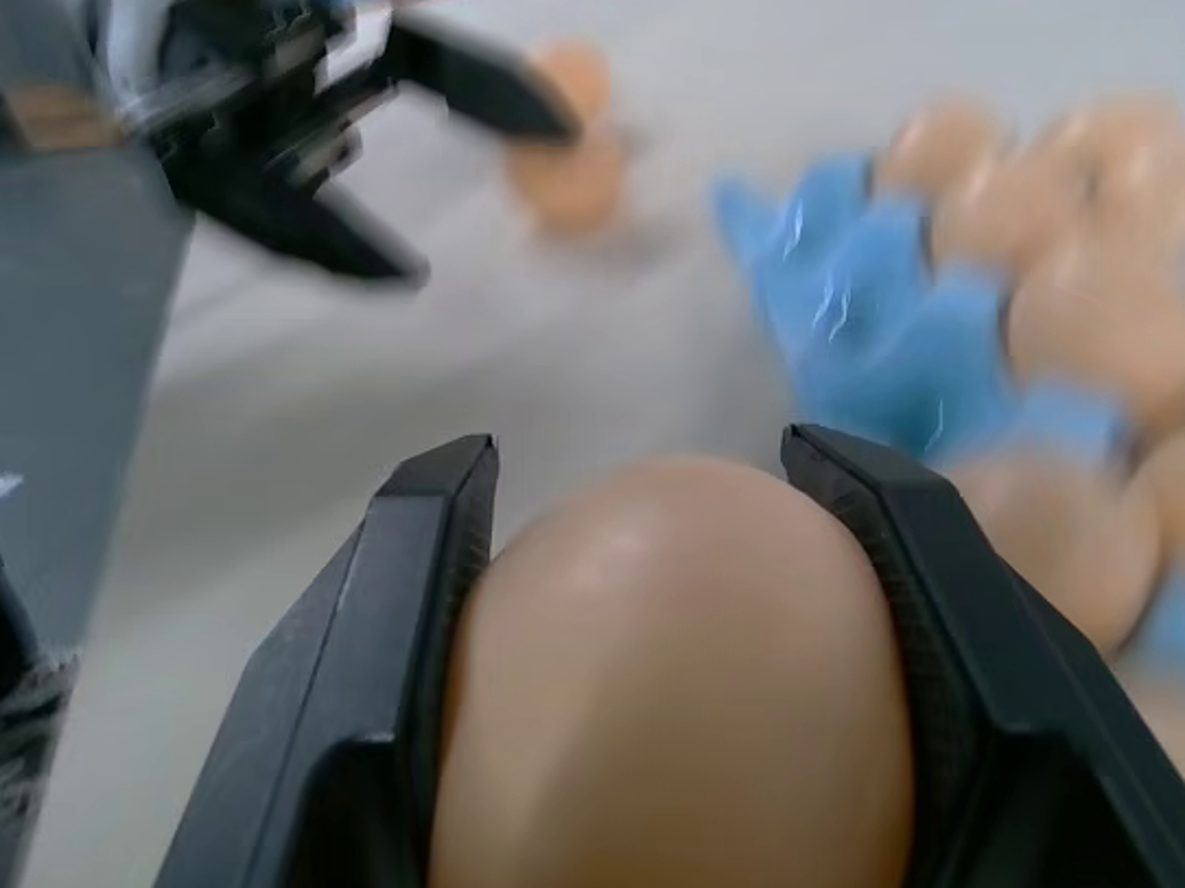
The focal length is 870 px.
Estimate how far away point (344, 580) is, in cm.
6.7
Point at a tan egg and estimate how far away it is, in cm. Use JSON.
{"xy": [676, 703], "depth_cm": 6.0}
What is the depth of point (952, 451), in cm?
19.2
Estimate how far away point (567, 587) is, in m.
0.07
